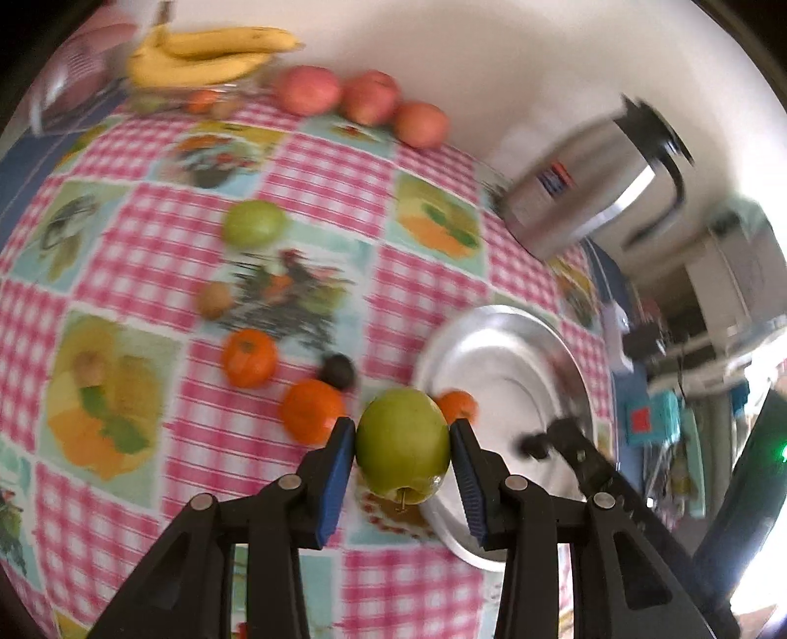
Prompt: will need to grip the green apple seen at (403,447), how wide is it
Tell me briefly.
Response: 34 mm or so.

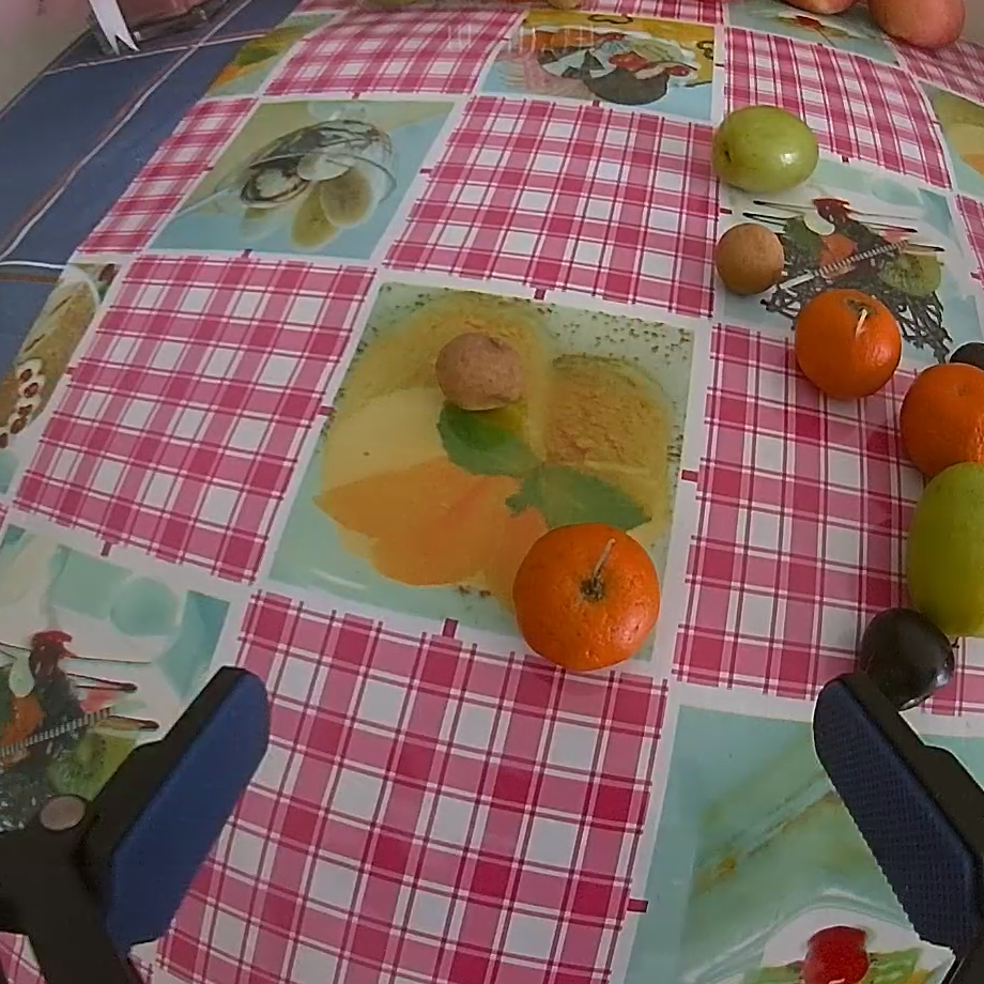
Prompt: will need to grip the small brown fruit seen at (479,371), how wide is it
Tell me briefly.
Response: 26 mm or so.

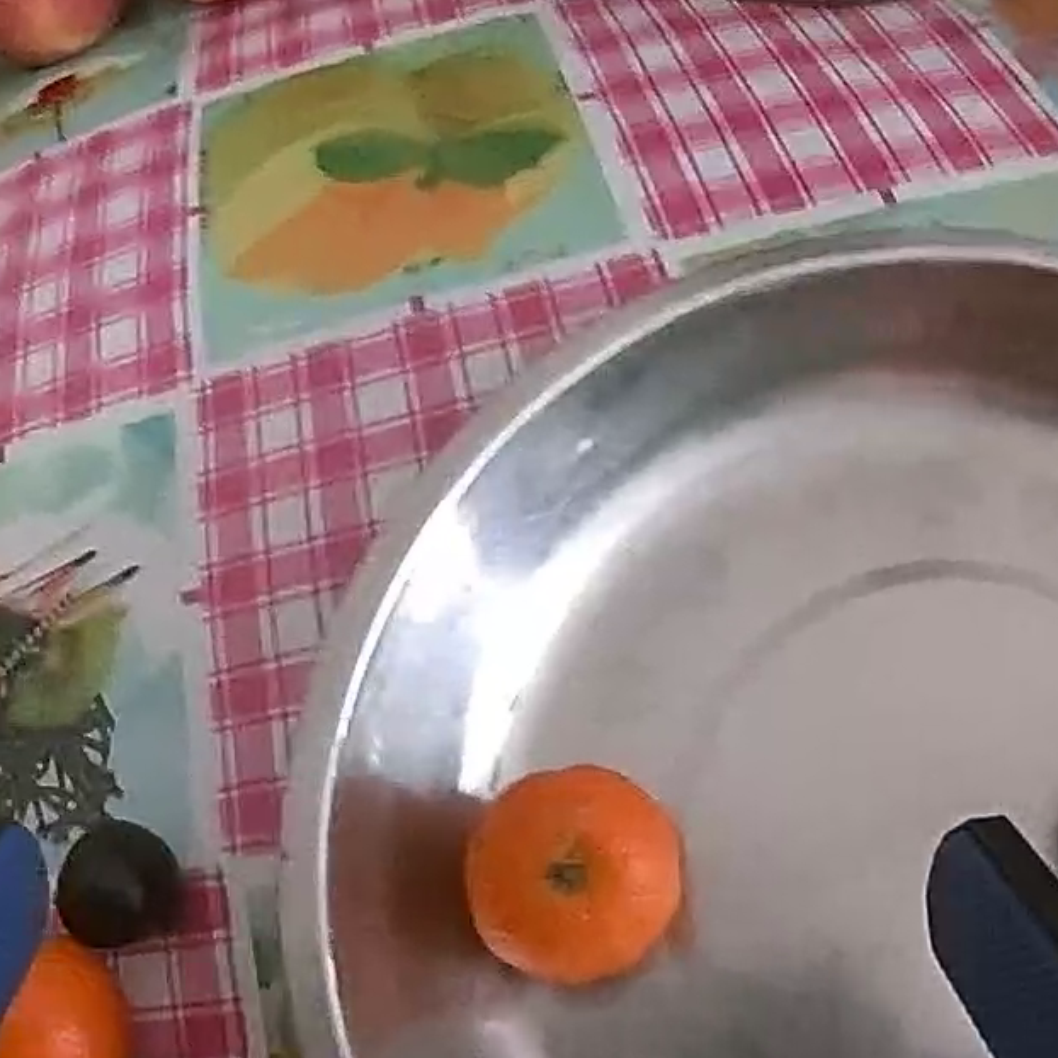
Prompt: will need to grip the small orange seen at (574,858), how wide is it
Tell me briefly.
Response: 36 mm or so.

